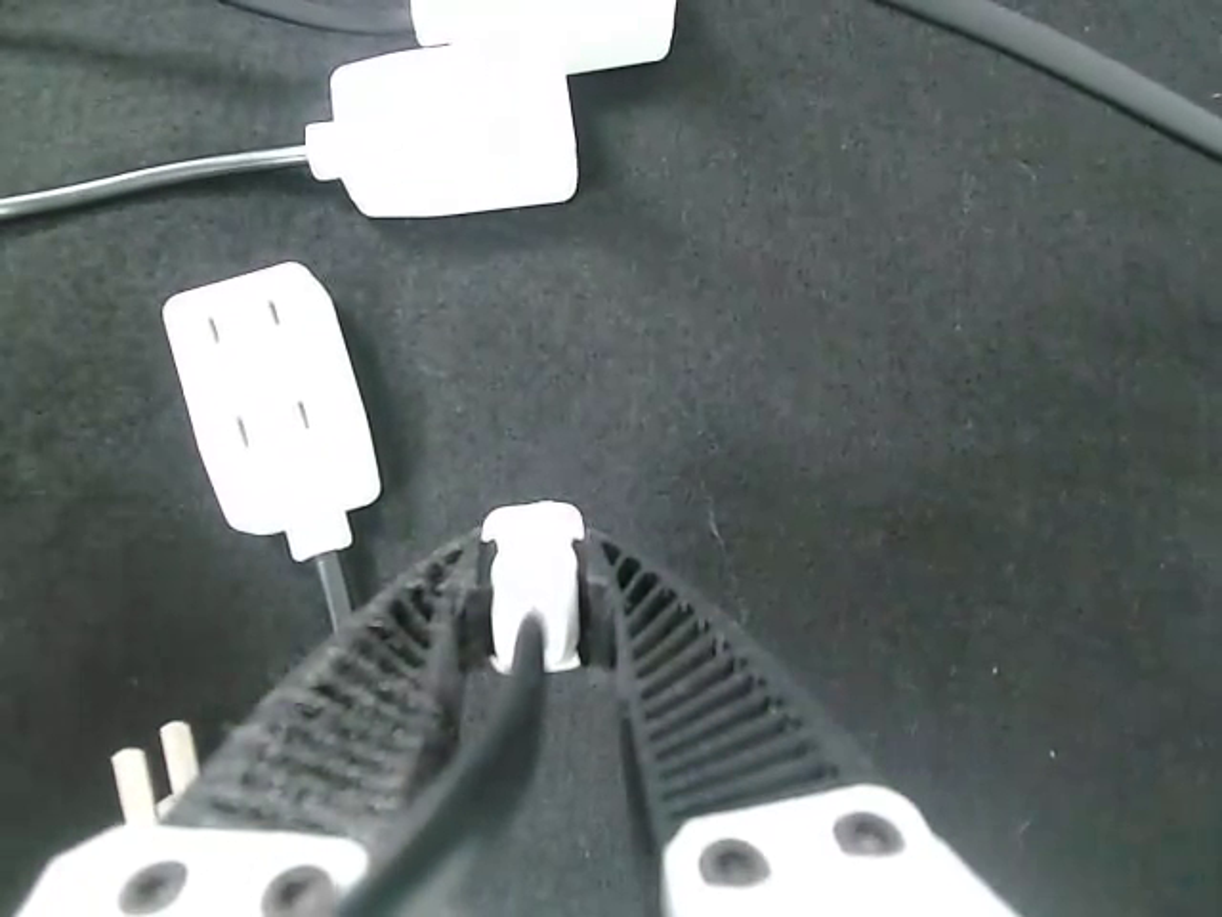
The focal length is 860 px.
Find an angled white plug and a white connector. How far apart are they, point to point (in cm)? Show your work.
Angled white plug: at (256, 342), depth: about 16.7 cm
White connector: at (461, 128), depth: about 17.3 cm
Offset in the image plane: about 5.8 cm
Depth offset = 17.3 - 16.7 = 0.6 cm
Total distance = sqrt(offset in the image plane^2 + depth offset^2) = sqrt(5.8^2 + 0.6^2) = 5.8 cm
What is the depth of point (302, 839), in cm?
7.5
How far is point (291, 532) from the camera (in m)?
0.169
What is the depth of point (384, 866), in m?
0.073
